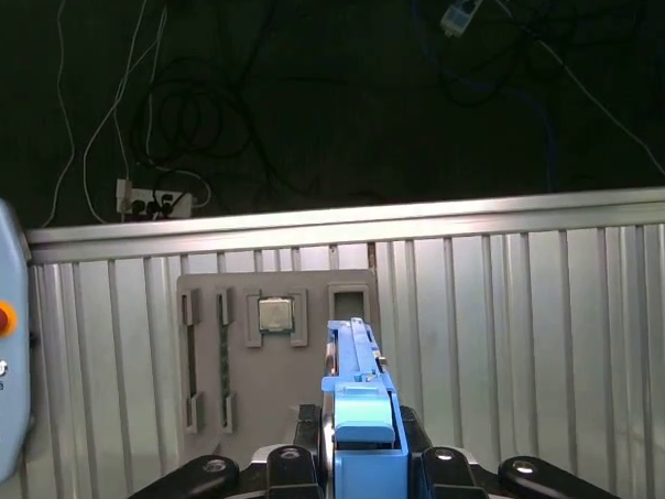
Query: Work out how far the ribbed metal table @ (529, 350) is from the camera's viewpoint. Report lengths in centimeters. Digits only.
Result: 45.6
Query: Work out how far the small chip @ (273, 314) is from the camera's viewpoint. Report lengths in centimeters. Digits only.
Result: 44.1
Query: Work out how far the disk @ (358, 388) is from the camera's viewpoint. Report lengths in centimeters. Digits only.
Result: 13.1
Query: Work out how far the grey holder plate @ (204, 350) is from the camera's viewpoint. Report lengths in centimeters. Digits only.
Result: 45.4
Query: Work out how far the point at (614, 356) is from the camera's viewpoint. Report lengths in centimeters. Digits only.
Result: 45.4
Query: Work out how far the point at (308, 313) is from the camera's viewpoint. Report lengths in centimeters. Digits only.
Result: 45.0
